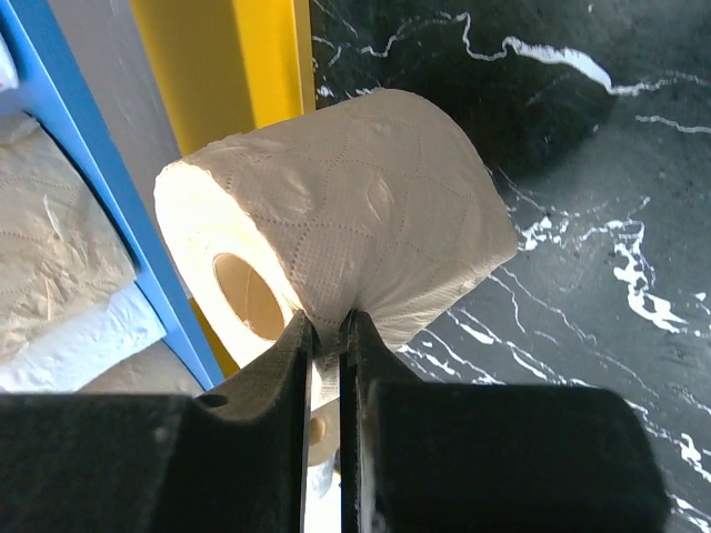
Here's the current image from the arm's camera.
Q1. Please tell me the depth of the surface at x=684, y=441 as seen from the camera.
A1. About 9.9 inches from the camera.

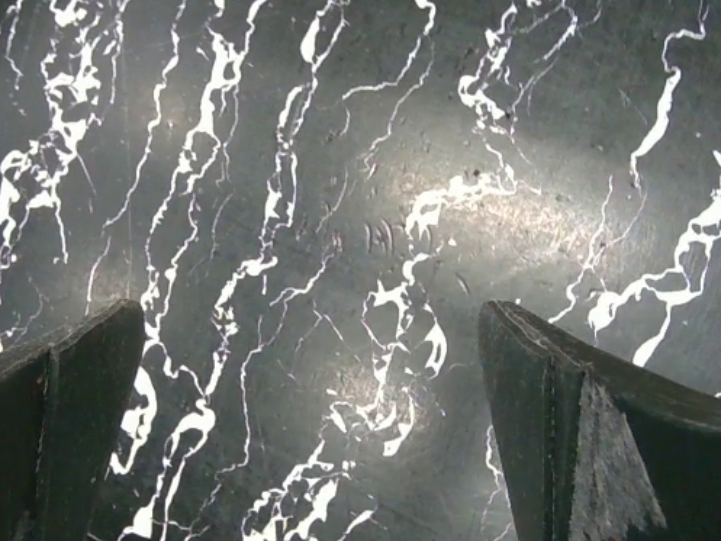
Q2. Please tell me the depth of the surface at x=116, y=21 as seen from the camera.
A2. About 14.5 inches from the camera.

